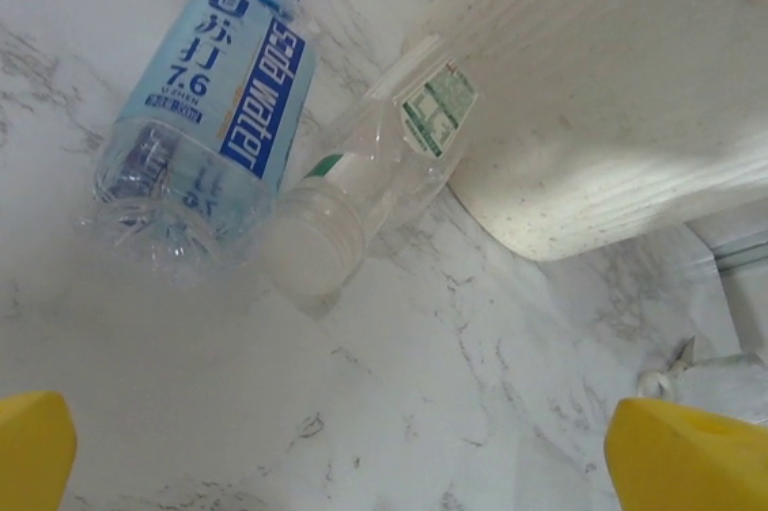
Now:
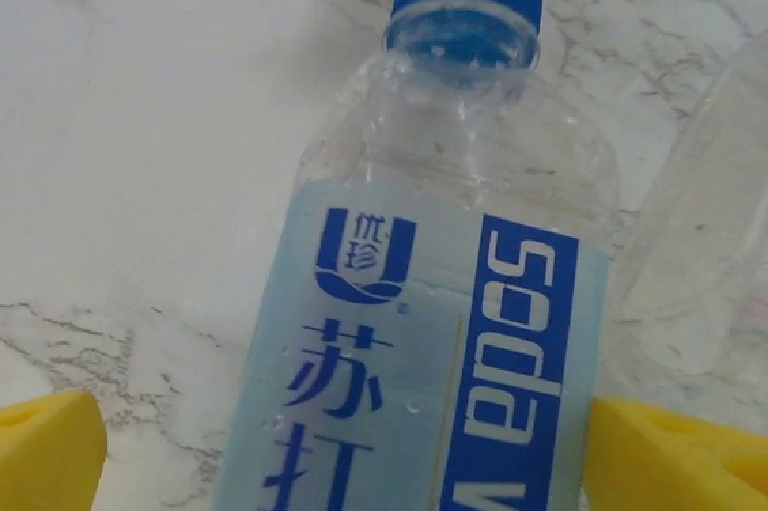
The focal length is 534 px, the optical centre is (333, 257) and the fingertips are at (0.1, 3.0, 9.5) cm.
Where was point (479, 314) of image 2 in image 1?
[268, 39]
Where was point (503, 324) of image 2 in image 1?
[276, 47]
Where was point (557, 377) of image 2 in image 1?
[293, 73]
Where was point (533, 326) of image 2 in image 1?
[286, 54]
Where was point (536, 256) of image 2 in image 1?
[290, 37]
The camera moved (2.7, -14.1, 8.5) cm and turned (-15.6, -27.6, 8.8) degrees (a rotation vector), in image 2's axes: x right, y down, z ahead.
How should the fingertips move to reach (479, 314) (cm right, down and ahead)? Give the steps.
Same point in image 1: (268, 39)
Lens distortion: small
With the camera's turn undone = (268, 39) rotated by (15.6, 27.6, -8.8) degrees = (492, -182)
Shift in y = -182 - 314 = -496 px
Pixels from centre = -182 - 257 = -439 px
Depth = (focal length * move down - pixels from centre * move ahead) / shift = (534 * (-14.1) - (-439) * 8.5) / (-496) = (-7529.4 - (-3731.5)) / (-496) = -3797.9 / (-496) = 7.7 cm
Right of the camera = (x - centre x) * depth / focal length = (479 - 333) * 7.7 / 534 = 2.1 cm
Down from the camera = (y - centre y) * depth / focal length = (314 - 257) * 7.7 / 534 = 0.8 cm
From the fingertips = (right, down, depth) - fingertips = (2.1, 0.8, 7.7) - (0.1, 3.0, 9.5) = (2.0, -2.2, -1.8) cm
Between the fingers? no
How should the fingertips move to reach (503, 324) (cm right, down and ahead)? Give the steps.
Same point in image 1: (276, 47)
Lens distortion: small
With the camera's turn undone = (276, 47) rotated by (15.6, 27.6, -8.8) degrees = (503, -175)
Shift in y = -175 - 324 = -499 px
Pixels from centre = -175 - 257 = -432 px
Depth = (focal length * move down - pixels from centre * move ahead) / shift = (534 * (-14.1) - (-432) * 8.5) / (-499) = (-7529.4 - (-3672)) / (-499) = -3857.4 / (-499) = 7.7 cm
Right of the camera = (x - centre x) * depth / focal length = (503 - 333) * 7.7 / 534 = 2.5 cm
Down from the camera = (y - centre y) * depth / focal length = (324 - 257) * 7.7 / 534 = 1.0 cm
From the fingertips = (right, down, depth) - fingertips = (2.5, 1.0, 7.7) - (0.1, 3.0, 9.5) = (2.4, -2.0, -1.8) cm
Between the fingers? no
